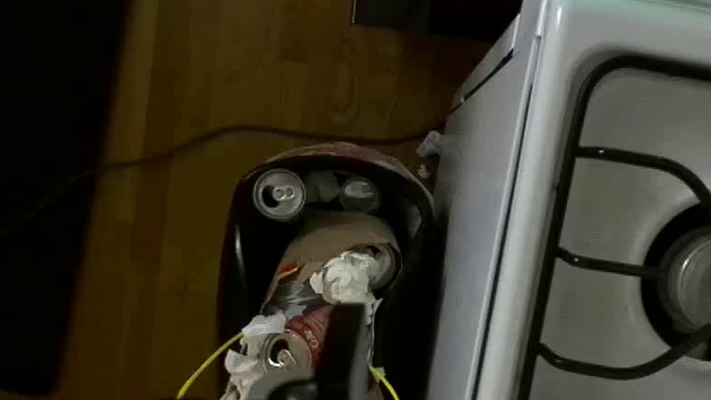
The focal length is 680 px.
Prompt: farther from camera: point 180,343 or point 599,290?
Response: Point 180,343

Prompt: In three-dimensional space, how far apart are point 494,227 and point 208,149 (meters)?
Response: 0.99 meters

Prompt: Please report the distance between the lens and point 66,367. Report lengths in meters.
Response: 1.36 meters

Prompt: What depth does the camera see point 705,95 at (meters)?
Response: 0.38 meters

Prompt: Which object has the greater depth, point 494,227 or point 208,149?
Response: Point 208,149

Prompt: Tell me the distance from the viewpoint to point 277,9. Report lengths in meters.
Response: 1.30 meters

